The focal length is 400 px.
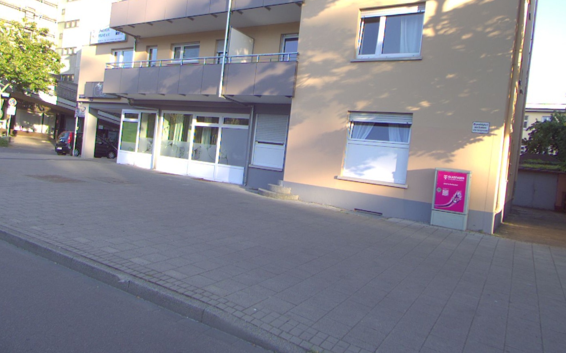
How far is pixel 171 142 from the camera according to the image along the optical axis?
1706cm

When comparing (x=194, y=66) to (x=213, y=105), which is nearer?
(x=194, y=66)

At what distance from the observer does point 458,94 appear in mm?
9750

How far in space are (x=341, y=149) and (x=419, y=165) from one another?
6.98ft

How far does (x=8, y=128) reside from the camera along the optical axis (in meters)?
39.8

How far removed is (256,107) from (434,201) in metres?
7.27

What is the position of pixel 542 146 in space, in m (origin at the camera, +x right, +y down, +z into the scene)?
(22.07, -2.54, 35.03)

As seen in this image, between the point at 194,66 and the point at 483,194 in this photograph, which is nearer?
the point at 483,194

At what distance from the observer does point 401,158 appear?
10.6m

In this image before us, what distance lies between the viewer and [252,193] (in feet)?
41.0

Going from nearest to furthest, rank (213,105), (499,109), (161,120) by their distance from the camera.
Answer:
(499,109)
(213,105)
(161,120)

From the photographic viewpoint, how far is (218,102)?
15.4m

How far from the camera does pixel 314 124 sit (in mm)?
11710

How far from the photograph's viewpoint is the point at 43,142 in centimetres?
3960

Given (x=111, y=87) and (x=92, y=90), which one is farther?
(x=92, y=90)

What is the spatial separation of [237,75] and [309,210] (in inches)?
210

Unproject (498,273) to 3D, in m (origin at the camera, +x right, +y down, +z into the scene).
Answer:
(3.24, 1.40, 6.22)

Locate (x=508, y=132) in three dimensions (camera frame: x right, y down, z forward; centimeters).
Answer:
(535, -102, 974)

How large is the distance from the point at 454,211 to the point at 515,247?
1.52 meters

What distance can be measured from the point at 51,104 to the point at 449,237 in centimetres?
3995

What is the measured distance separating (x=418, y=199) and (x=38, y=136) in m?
49.3

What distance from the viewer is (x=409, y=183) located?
34.0 ft

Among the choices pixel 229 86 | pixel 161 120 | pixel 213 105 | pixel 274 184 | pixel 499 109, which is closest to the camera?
pixel 499 109
